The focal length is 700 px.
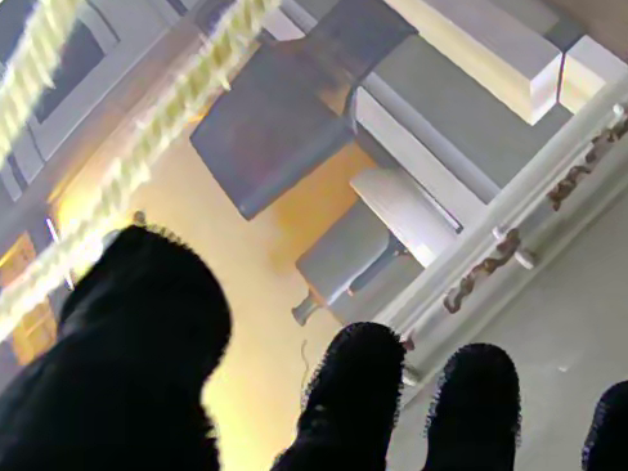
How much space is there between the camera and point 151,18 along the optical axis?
0.881m

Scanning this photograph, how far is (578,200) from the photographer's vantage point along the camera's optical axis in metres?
0.292

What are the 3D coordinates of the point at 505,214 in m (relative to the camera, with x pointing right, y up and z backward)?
(0.091, 0.010, -0.325)

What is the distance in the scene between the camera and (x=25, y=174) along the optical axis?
0.919m

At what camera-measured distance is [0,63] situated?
1.001 metres

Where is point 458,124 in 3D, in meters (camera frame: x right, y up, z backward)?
(0.127, 0.097, -0.602)

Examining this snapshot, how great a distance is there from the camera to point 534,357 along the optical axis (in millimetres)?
287

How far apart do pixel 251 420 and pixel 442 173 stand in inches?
10.61

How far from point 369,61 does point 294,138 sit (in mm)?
104

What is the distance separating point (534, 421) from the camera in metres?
0.280

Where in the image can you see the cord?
(55, 41)

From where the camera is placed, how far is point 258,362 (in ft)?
2.089

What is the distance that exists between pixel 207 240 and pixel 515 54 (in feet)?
1.124

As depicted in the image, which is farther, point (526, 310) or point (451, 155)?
point (451, 155)

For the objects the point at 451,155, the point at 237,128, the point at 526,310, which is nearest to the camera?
the point at 526,310

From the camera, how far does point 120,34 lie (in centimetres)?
90.5

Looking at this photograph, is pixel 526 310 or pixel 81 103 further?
pixel 81 103

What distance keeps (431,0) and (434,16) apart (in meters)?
0.016
